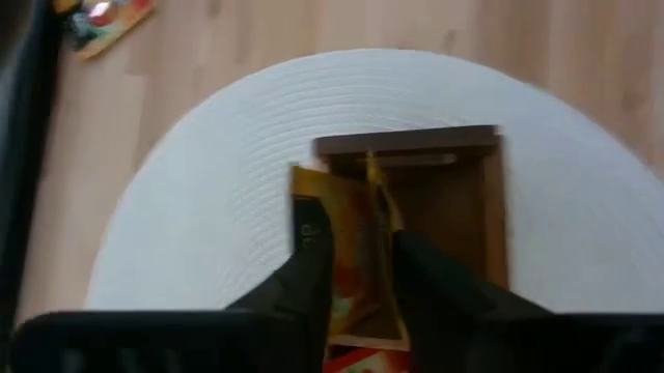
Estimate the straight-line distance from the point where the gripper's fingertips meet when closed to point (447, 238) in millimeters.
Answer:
70

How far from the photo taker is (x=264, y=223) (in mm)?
204

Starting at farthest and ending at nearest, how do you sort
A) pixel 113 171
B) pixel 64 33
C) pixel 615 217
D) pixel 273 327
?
pixel 64 33, pixel 113 171, pixel 615 217, pixel 273 327

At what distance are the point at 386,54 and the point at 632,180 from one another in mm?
136

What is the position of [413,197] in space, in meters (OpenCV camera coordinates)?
(0.039, 0.004, 0.168)

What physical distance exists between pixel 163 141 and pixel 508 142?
0.217 meters

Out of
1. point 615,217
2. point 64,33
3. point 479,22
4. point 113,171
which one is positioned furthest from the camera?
point 64,33

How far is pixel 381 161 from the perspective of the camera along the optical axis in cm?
13.0

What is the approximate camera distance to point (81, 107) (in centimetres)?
26.3

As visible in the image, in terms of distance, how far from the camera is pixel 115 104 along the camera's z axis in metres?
0.252

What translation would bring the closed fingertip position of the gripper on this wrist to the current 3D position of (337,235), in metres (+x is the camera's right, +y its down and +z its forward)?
(-0.009, -0.002, 0.012)

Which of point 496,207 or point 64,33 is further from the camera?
point 64,33

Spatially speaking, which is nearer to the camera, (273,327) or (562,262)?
(273,327)

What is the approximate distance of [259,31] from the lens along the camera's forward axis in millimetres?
222

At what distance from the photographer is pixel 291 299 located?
0.208ft

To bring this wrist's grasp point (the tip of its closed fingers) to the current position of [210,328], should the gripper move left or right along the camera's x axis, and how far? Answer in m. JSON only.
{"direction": "left", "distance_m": 0.023}

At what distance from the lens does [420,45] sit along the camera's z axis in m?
0.190

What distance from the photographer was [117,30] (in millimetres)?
255

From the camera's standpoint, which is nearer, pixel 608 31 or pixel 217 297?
pixel 608 31

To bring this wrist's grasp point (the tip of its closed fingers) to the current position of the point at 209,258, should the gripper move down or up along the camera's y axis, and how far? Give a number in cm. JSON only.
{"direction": "down", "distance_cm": 2.5}

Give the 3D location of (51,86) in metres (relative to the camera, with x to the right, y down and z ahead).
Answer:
(-0.232, -0.085, 0.272)

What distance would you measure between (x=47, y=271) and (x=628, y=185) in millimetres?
377

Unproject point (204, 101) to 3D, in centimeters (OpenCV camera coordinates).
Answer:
(-8.8, -6.0, 22.6)

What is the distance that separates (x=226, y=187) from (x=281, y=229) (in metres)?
0.047

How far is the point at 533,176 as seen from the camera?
0.165 metres

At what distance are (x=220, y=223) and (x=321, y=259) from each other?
14.7 cm

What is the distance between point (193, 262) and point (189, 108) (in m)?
0.105
